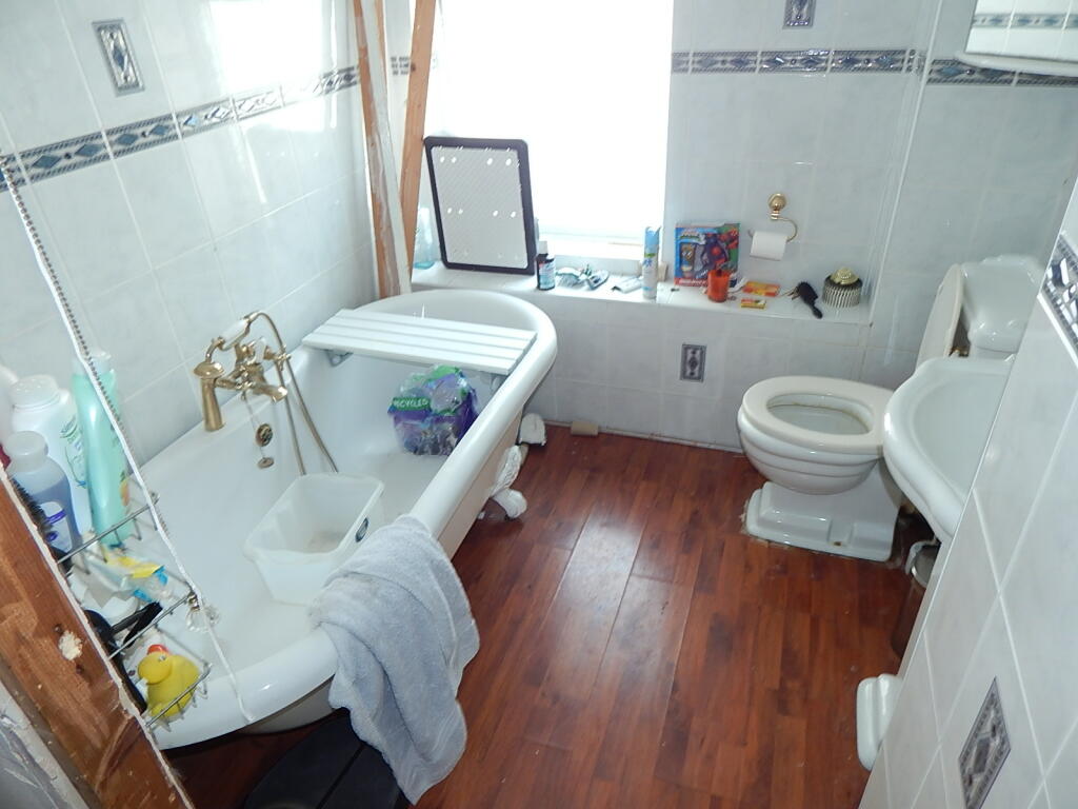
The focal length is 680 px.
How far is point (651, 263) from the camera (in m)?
2.223
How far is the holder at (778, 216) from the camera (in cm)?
223.9
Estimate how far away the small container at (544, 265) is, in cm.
241.5
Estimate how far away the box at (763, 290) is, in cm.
230.1
